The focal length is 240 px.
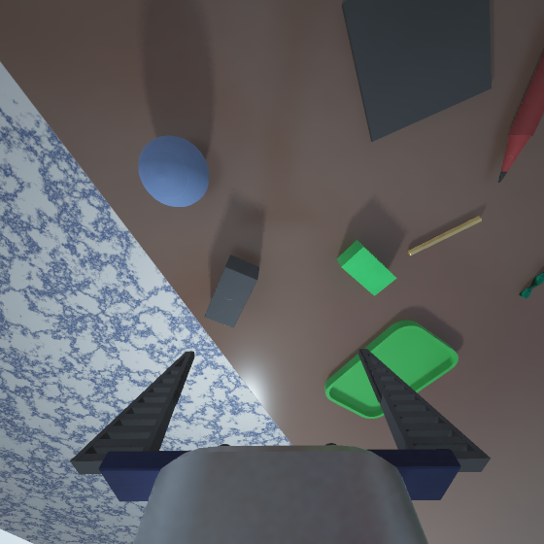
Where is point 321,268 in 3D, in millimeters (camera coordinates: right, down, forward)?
(57, -4, 278)

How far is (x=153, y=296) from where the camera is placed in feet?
4.306

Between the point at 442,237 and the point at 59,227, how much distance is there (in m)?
1.498

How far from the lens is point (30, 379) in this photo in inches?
63.90

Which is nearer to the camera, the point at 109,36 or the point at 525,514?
the point at 109,36

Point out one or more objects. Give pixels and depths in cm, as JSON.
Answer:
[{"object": "tray", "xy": [402, 356], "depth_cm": 33.2}, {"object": "marker", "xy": [526, 119], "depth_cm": 19.9}, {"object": "tile", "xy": [417, 57], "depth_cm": 19.1}, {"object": "block", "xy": [232, 291], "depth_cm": 25.7}, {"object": "ball", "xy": [173, 171], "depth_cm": 18.4}]

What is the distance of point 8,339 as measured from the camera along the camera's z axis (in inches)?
57.82

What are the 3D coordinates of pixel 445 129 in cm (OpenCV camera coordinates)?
(15.5, -12.7, 21.5)

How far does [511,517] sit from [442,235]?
75.2cm

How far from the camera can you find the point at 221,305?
26.5 centimetres

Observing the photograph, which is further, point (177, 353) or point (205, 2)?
point (177, 353)

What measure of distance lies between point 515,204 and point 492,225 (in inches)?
1.03

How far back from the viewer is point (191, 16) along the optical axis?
0.185 metres

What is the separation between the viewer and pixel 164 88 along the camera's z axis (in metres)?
0.206

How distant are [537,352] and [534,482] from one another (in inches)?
14.78

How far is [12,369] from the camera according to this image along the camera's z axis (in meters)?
1.585

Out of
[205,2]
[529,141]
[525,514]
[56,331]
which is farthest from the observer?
[56,331]

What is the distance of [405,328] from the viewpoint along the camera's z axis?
0.301 m
